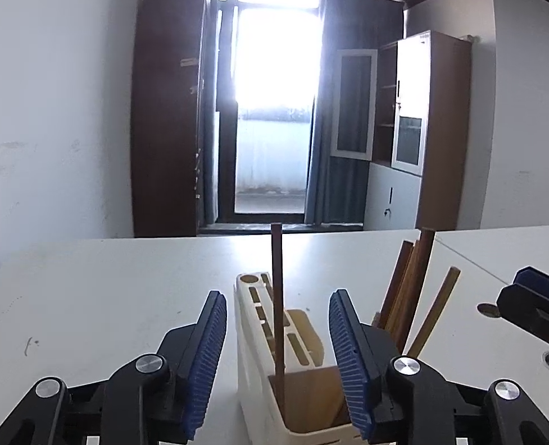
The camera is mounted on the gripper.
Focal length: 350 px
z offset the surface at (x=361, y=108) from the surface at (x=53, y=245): 2.2 metres
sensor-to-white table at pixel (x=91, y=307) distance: 0.5 metres
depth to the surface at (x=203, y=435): 0.3 metres
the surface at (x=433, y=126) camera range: 2.2 metres
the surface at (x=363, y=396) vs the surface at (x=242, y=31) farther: the surface at (x=242, y=31)
